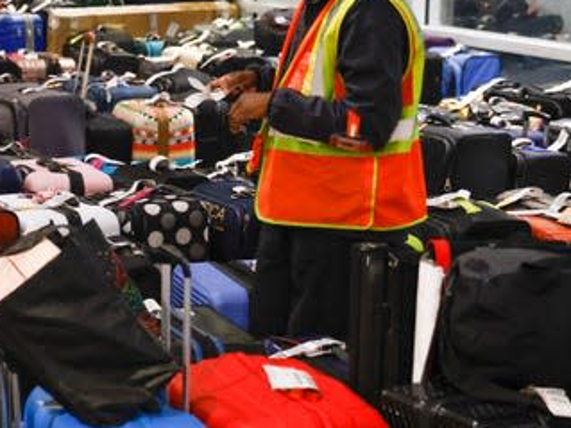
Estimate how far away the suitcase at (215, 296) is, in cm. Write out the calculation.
Endpoints: (173, 276), (249, 302)
True size ≈ 21.8 cm
Apparent size = √((249 - 173)² + (302 - 276)²) = 80 px
Focal length ≈ 1710 px
Distance from the camera = focal length × true size / apparent size = 1710 × 21.8 / 80 = 466.0 cm
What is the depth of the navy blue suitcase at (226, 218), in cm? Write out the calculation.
Endpoints: (220, 174), (234, 261)
True size ≈ 28.0 cm
Apparent size = √((234 - 220)² + (261 - 174)²) = 88 px
Distance from the camera = focal length × true size / apparent size = 1710 × 28.0 / 88 = 544.1 cm
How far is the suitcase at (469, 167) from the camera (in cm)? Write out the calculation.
Endpoints: (425, 161), (516, 161)
True size ≈ 34.0 cm
Apparent size = 516 - 425 = 91 px
Distance from the camera = focal length × true size / apparent size = 1710 × 34.0 / 91 = 638.9 cm
